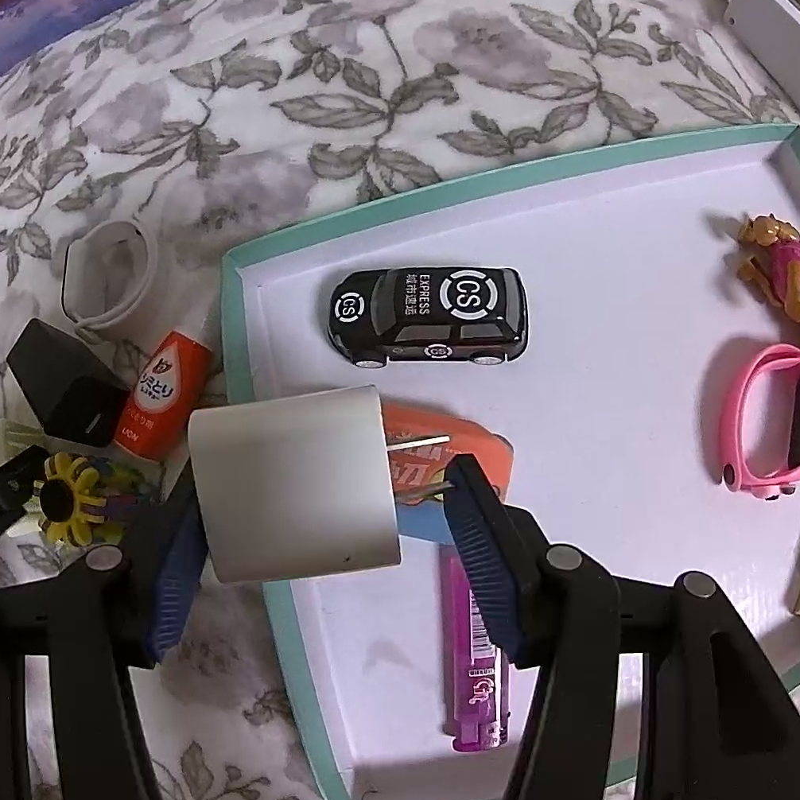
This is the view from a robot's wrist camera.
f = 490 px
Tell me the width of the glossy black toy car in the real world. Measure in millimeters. Approx. 32mm
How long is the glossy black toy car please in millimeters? Approx. 70mm
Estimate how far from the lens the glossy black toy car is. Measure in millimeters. Approx. 157mm
